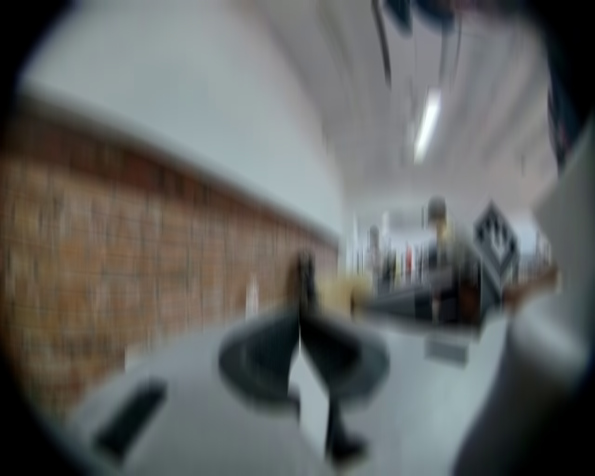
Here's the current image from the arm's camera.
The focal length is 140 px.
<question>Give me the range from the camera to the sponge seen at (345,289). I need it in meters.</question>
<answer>about 0.14 m</answer>
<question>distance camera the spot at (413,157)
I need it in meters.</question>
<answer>about 2.25 m</answer>
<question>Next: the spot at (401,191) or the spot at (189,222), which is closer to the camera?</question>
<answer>the spot at (189,222)</answer>
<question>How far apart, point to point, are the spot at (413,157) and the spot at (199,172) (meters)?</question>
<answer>about 3.66 m</answer>
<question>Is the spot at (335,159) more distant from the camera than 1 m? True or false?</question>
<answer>true</answer>
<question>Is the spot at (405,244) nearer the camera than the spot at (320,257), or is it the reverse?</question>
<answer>the spot at (320,257)</answer>
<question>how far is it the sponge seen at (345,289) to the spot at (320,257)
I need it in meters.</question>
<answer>about 1.88 m</answer>
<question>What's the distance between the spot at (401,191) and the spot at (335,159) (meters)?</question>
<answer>about 1.78 m</answer>
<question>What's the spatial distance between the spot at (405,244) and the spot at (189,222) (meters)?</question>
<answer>about 5.95 m</answer>
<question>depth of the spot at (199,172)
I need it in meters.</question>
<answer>about 0.50 m</answer>
